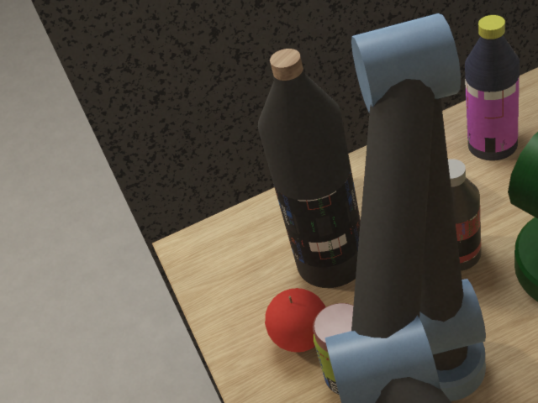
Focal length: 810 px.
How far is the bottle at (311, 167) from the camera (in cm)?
87.2
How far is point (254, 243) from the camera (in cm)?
105.5
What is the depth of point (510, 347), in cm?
87.5
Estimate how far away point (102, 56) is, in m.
1.106
